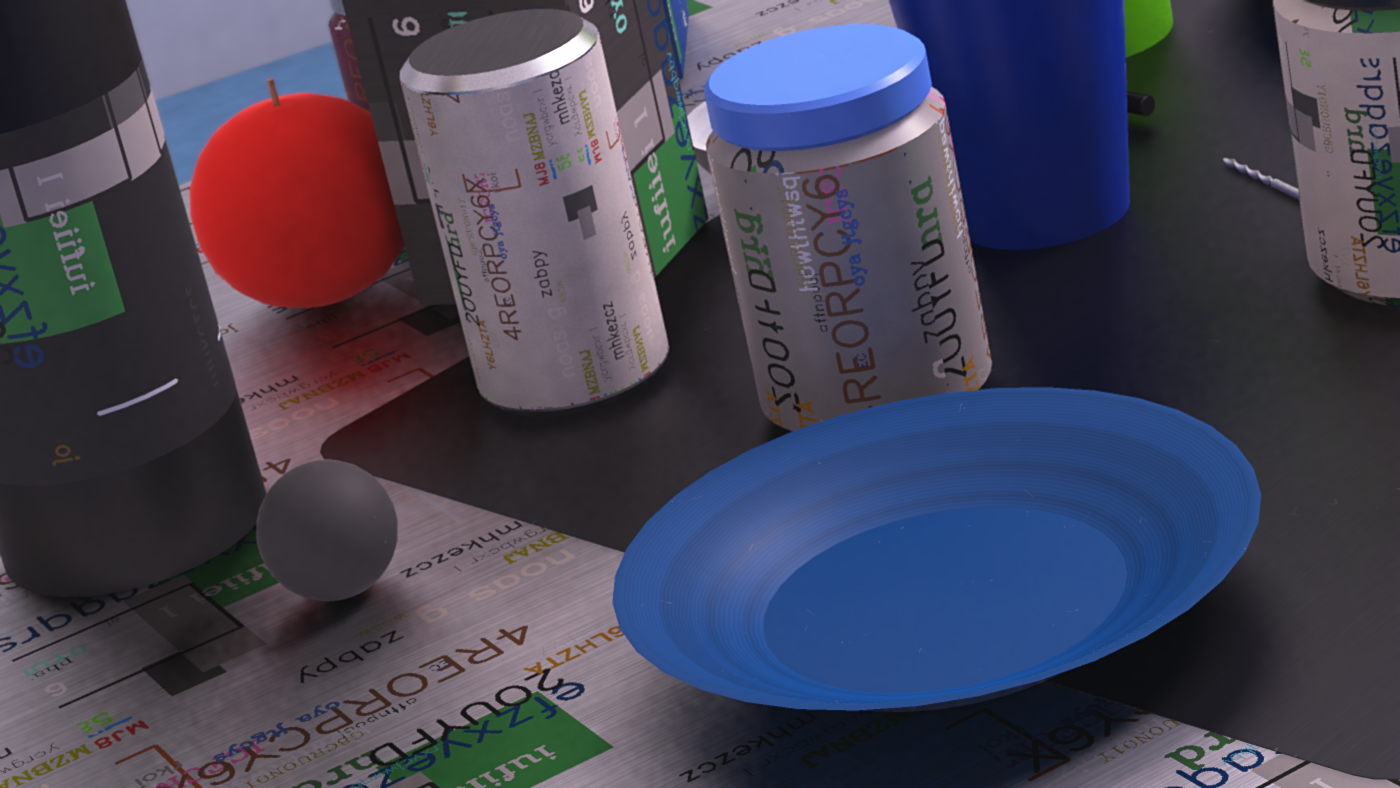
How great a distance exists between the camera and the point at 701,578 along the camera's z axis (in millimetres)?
952

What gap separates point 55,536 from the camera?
1.046 meters

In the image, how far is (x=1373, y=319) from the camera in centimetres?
104.7

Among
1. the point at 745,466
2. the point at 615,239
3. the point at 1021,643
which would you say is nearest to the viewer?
the point at 1021,643

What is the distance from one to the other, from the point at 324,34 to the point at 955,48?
3647mm

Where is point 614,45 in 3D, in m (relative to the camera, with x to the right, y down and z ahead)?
(-0.030, -0.122, 1.165)

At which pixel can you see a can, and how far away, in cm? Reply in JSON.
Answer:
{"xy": [536, 211], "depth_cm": 106.9}

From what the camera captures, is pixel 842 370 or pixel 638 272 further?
pixel 638 272

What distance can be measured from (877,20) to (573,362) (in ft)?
1.192

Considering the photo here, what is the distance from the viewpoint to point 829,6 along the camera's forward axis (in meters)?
1.432

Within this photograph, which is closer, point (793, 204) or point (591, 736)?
point (591, 736)

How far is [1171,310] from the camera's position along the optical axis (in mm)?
1083

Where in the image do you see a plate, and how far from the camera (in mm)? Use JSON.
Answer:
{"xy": [936, 549], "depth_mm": 959}

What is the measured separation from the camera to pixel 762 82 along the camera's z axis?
1014 mm

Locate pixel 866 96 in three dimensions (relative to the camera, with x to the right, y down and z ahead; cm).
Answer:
(5.0, -8.9, 99.2)

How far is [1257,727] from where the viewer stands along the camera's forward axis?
84.7 centimetres

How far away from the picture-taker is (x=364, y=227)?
1200 millimetres

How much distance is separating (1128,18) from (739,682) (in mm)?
492

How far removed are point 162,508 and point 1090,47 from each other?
1.130 ft
